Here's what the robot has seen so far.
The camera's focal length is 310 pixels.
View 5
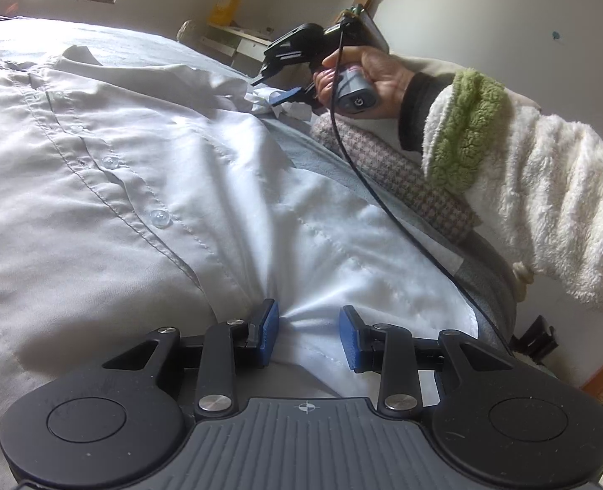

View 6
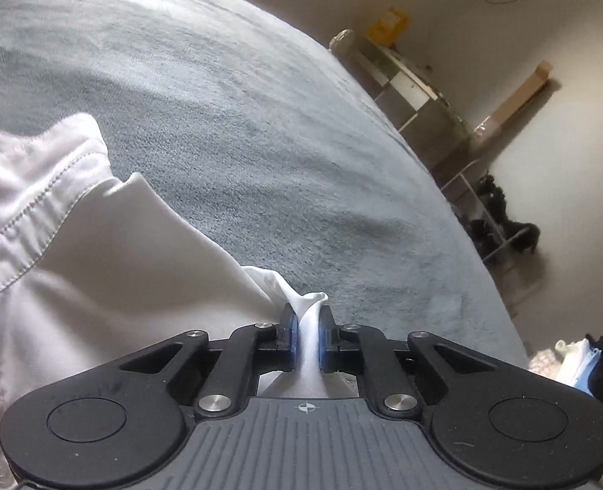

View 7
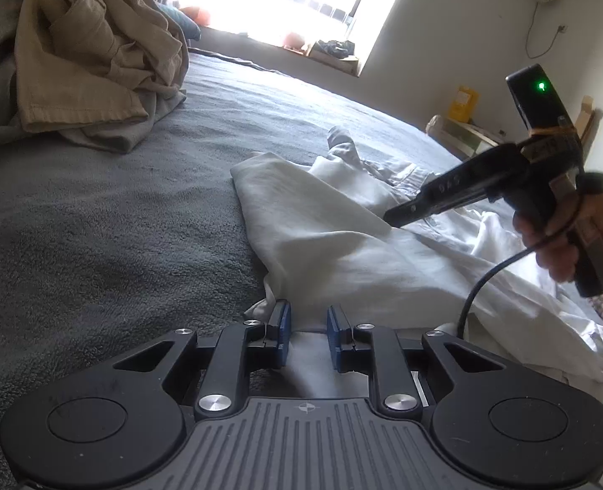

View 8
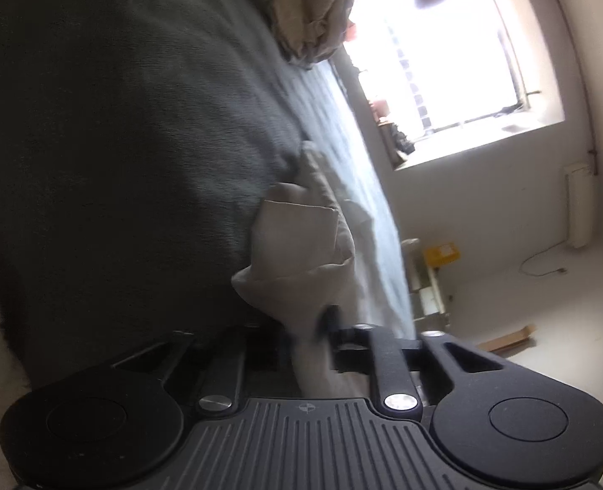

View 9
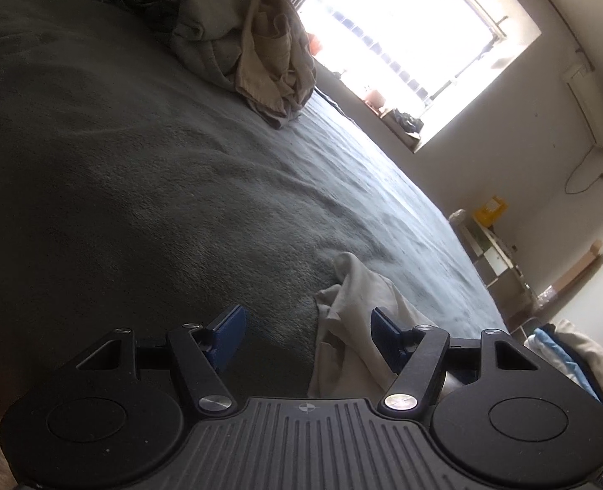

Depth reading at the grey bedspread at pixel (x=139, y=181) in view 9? 178 millimeters
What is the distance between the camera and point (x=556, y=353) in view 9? 478 millimeters
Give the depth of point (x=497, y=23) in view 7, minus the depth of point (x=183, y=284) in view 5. 1474 millimeters
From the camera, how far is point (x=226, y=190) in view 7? 238 millimeters
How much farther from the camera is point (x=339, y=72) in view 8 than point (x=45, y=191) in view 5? 1890 millimeters
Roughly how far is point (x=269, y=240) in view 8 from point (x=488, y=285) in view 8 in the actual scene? 2806 millimeters
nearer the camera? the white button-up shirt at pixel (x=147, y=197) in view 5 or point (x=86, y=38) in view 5 the white button-up shirt at pixel (x=147, y=197) in view 5
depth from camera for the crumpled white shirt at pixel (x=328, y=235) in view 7 184 millimeters
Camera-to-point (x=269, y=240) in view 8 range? 148 millimeters
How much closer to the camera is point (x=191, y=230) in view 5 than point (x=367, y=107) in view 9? 2003 millimeters
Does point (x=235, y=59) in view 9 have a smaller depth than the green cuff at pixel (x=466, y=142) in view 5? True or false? false
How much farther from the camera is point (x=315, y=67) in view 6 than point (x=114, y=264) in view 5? 505 millimeters
